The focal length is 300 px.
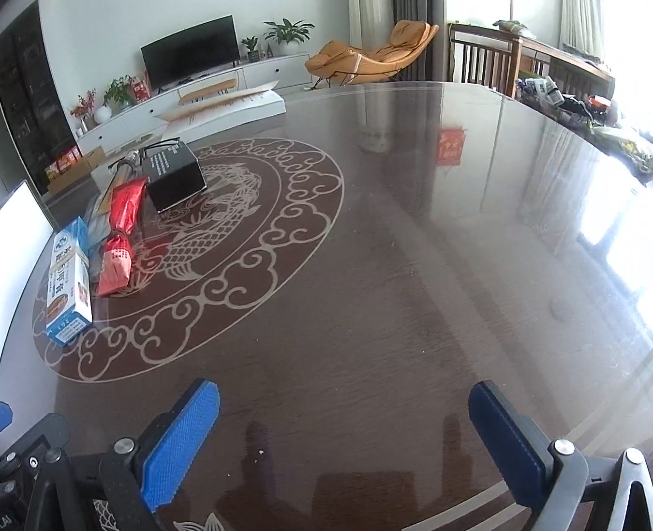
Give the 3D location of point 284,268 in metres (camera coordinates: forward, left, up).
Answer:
(0.187, 0.027, -0.002)

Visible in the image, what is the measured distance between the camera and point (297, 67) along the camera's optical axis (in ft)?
7.601

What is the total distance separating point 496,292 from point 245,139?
347mm

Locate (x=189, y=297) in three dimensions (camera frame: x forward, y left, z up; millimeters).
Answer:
(180, 90, -19)

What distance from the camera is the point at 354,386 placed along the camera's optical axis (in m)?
0.130

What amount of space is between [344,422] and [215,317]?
0.096 meters

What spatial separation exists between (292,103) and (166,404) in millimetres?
494

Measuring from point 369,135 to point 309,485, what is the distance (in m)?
0.336

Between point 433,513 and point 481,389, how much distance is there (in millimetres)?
58

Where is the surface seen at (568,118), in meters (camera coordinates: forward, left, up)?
(0.535, -0.645, 0.428)

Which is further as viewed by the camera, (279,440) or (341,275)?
(341,275)

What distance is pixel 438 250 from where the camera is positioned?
18.4 cm

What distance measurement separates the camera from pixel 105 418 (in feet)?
0.403

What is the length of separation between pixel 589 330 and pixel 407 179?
0.619 feet

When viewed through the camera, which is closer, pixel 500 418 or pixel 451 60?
pixel 500 418

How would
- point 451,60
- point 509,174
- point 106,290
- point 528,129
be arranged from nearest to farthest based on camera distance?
point 106,290, point 509,174, point 528,129, point 451,60

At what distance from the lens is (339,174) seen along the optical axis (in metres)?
0.263

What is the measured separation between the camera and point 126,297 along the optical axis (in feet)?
0.616

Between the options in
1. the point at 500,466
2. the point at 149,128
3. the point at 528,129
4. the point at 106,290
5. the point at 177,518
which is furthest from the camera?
the point at 149,128

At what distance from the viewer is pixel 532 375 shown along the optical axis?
117 mm

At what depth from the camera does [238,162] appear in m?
0.312

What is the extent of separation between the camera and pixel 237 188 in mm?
268

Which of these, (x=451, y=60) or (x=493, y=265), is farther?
(x=451, y=60)
